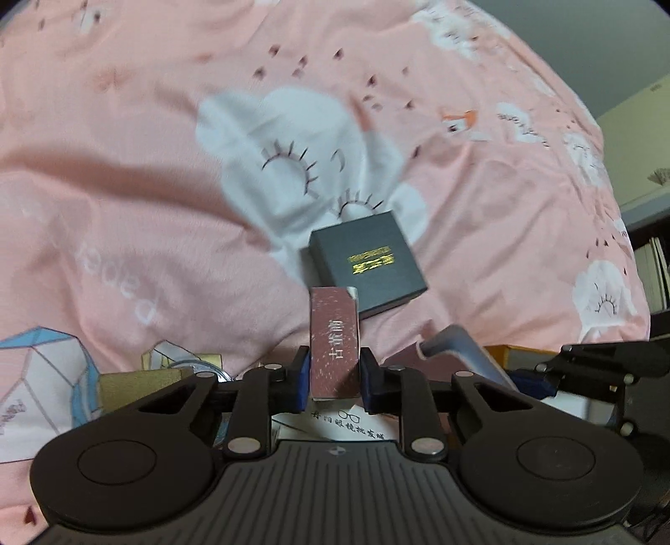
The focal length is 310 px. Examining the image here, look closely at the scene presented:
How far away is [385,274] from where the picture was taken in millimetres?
237

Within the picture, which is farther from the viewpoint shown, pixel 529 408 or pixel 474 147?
pixel 474 147

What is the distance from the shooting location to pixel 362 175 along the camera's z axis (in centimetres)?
27.9

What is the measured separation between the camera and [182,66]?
0.19 metres

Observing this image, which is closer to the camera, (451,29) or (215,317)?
(215,317)

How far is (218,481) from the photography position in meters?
0.05

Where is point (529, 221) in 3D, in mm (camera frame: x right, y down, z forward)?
(236, -77, 332)

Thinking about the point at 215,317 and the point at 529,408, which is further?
the point at 215,317

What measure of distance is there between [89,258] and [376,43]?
427 mm

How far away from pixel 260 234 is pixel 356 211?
9.4cm

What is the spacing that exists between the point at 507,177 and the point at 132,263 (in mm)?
380

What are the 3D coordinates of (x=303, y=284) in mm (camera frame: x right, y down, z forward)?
(-28, 1, 260)

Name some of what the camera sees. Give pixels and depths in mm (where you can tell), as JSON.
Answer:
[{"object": "blue-and-white patterned bag", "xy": [37, 377]}, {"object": "narrow reddish-brown box", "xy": [335, 340], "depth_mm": 140}]

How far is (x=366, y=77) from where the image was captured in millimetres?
324

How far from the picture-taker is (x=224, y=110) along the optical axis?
203 millimetres

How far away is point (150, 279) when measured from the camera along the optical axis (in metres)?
0.19

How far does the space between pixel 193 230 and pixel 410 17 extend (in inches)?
21.49

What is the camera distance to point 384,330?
0.851 ft
